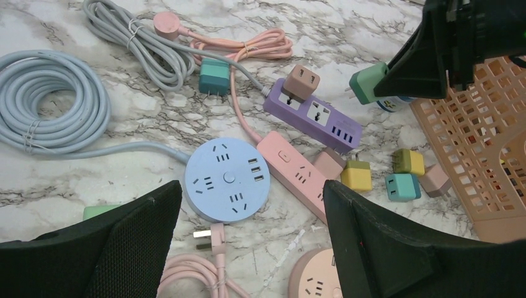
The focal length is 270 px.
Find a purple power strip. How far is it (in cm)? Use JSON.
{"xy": [316, 119], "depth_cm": 41.1}
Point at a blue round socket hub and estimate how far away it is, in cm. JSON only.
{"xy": [227, 175], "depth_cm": 33.5}
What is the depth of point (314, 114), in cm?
41.1
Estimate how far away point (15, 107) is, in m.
0.28
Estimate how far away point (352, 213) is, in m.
0.10
